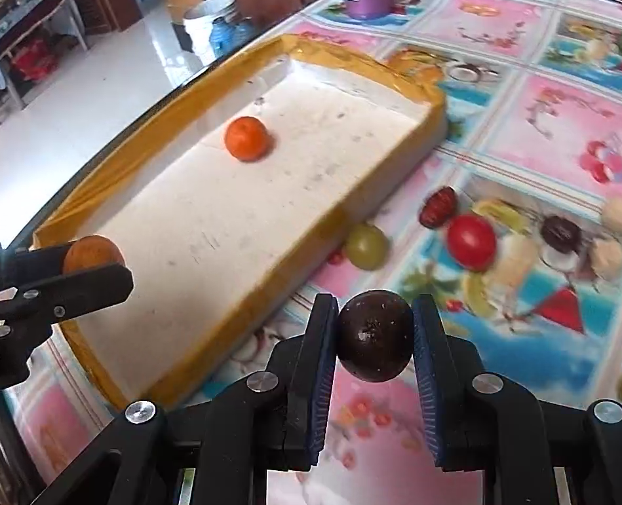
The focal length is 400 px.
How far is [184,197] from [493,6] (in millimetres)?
412

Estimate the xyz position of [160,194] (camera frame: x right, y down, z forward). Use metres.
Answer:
(-0.127, -0.045, 0.320)

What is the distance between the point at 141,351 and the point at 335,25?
0.415m

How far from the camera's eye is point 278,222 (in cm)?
27.4

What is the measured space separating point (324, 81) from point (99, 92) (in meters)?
2.605

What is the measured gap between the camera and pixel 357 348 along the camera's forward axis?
4.37 inches

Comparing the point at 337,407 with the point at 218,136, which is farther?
the point at 218,136

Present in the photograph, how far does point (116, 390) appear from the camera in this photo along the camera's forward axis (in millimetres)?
207

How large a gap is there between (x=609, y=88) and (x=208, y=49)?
1835 millimetres

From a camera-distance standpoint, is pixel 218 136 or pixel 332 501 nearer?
pixel 332 501

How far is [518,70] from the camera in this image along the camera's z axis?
312 millimetres

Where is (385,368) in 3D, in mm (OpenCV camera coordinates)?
(21, 34, 113)

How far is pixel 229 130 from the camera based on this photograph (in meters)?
0.303

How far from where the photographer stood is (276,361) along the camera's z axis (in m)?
0.096

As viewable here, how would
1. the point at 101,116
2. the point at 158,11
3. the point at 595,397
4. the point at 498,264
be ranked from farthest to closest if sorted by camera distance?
1. the point at 158,11
2. the point at 101,116
3. the point at 498,264
4. the point at 595,397

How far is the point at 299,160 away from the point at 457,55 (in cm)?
20.0

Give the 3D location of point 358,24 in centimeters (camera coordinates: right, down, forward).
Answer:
(5.0, -27.1, 42.5)

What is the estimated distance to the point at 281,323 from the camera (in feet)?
0.764

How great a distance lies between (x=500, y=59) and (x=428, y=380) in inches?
14.09

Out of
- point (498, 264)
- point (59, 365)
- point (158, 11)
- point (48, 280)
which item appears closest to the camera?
point (48, 280)

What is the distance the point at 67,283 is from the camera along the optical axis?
143 millimetres

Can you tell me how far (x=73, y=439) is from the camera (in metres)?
0.209
